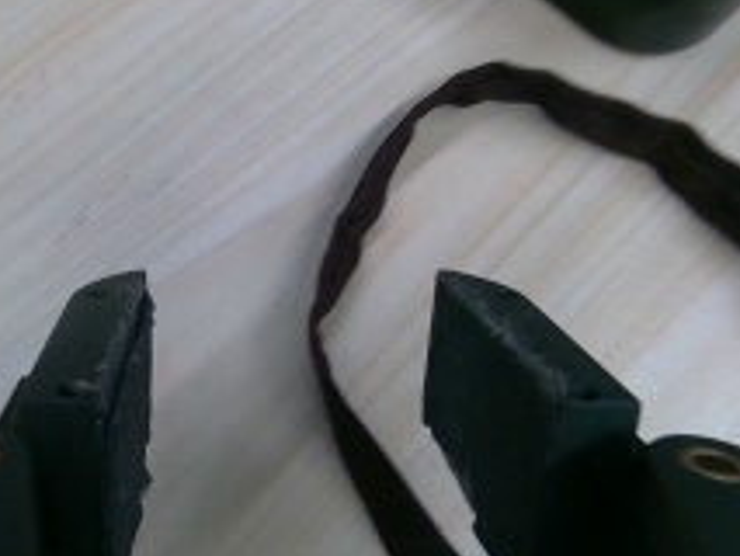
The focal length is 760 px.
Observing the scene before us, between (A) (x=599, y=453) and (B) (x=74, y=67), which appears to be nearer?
(A) (x=599, y=453)

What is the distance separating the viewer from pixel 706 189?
0.547 ft

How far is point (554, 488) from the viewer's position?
0.08 m

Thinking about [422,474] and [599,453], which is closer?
[599,453]

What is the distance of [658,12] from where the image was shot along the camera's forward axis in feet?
0.54

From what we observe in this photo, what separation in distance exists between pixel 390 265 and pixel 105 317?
0.268 ft

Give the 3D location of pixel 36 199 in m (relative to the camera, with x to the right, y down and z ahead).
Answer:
(-0.071, -0.017, 0.152)

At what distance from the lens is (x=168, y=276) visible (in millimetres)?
151

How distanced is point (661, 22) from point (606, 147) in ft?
0.09

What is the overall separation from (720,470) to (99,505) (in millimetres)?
57

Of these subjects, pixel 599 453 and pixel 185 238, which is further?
pixel 185 238

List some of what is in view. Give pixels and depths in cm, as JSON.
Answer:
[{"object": "strap", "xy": [359, 443], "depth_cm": 14.6}]

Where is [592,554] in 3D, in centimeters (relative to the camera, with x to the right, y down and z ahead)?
(2.2, 2.8, 8.0)

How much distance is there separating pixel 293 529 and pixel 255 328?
3.9cm

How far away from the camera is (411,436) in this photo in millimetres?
149

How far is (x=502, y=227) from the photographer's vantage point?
164mm

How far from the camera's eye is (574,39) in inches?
7.00

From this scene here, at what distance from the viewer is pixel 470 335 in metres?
0.09
